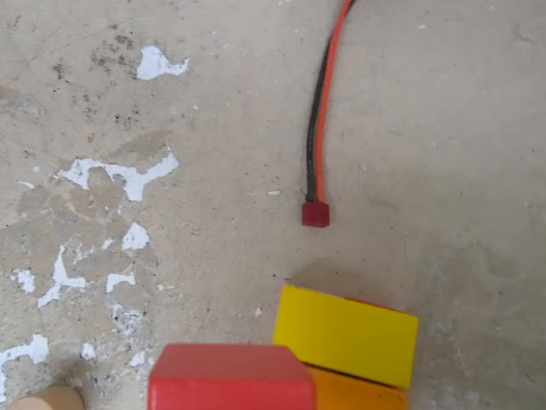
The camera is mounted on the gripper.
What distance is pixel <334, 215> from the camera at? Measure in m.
0.224 metres
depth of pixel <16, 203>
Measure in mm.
218 millimetres
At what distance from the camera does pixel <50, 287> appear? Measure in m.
0.207 metres
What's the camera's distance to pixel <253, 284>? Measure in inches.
8.4 inches
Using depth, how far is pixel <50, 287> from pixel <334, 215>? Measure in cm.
15.6 centimetres
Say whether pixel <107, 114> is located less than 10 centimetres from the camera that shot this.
no
